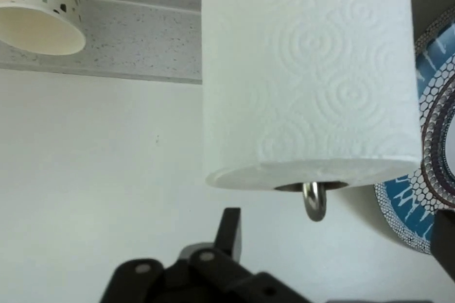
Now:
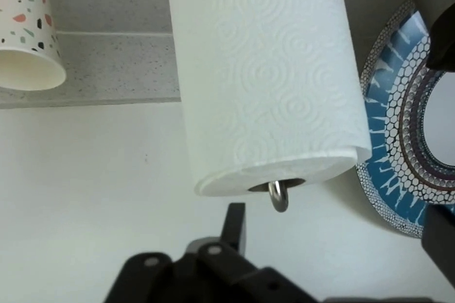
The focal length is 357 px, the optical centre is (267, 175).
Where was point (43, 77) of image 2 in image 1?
[60, 42]
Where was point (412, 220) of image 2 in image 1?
[420, 234]
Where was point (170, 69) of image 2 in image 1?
[193, 49]
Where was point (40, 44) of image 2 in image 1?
[62, 6]
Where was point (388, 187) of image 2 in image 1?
[401, 198]
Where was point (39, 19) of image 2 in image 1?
out of view
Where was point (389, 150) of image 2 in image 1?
hidden
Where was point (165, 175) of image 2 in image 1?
[175, 160]
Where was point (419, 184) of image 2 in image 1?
[432, 199]
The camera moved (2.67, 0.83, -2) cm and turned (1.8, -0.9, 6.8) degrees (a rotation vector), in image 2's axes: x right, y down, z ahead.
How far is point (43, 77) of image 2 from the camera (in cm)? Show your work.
In image 1: (60, 42)
Lens distortion: small
Without the rotation = (60, 42) rotated by (-1.8, 0.9, -6.8) degrees = (56, 80)
Shift in x = 56 − 43 = 13 px
Pixels from centre = 56 − 267 = -211 px
Depth = (focal length × move right − pixels from centre × move ahead) ÷ shift = (357 × 2.67 − (-211) × (-2)) ÷ 13 = (953.19 − 422) ÷ 13 = 531.19 ÷ 13 = 40.9 cm
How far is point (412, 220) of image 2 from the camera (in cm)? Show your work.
In image 1: (420, 234)
Lens distortion: small
Without the rotation = (420, 234) rotated by (-1.8, 0.9, -6.8) degrees = (434, 227)
Shift in x = 434 − 412 = 22 px
Pixels from centre = 434 − 267 = 167 px
Depth = (focal length × move right − pixels from centre × move ahead) ÷ shift = (357 × 2.67 − 167 × (-2)) ÷ 22 = (953.19 − (-334)) ÷ 22 = 1287.19 ÷ 22 = 58.5 cm
